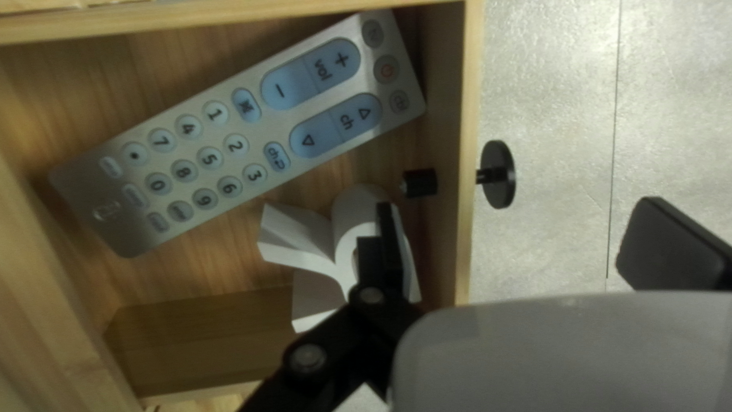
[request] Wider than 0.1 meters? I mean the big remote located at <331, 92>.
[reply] no
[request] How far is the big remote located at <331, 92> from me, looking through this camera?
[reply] It's 0.170 meters away.
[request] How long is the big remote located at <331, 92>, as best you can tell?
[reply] Looks like 0.156 meters.
